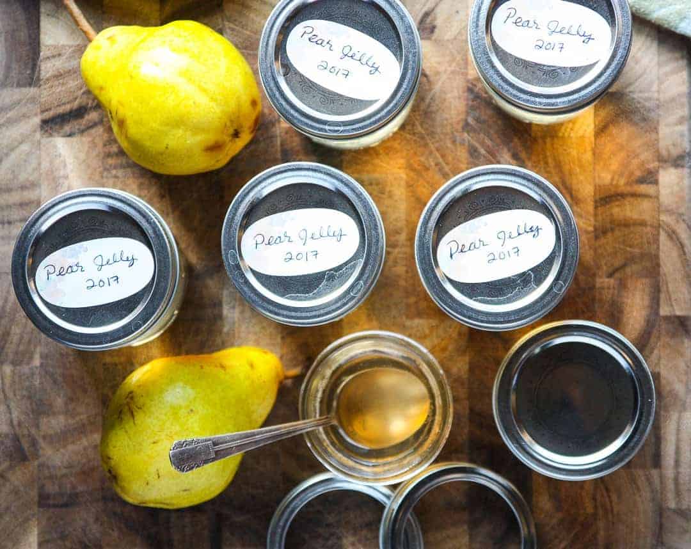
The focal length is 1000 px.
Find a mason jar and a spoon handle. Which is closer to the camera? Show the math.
Mason jar: pixel (97, 270), depth ≈ 44.9 cm
Spoon handle: pixel (235, 443), depth ≈ 40.4 cm
Comparison: 40.4 < 44.9
Closer to the camera: spoon handle
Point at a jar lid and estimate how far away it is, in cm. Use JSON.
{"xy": [497, 247], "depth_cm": 44.0}
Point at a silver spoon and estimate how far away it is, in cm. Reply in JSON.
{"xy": [355, 417], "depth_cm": 46.6}
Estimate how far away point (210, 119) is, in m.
0.426
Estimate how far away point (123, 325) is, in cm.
44.5
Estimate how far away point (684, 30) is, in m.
0.467
